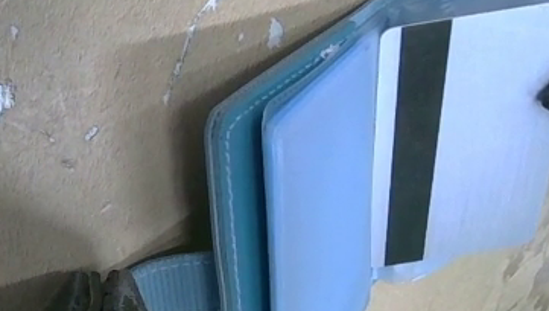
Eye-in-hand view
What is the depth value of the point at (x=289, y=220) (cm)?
15.3cm.

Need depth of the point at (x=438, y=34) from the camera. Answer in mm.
178mm.

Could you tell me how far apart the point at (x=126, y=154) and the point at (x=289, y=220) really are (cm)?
4.0cm.

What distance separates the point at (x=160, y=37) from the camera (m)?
0.137m.

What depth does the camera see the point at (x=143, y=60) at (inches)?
5.4in.

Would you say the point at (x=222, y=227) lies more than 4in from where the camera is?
Yes.

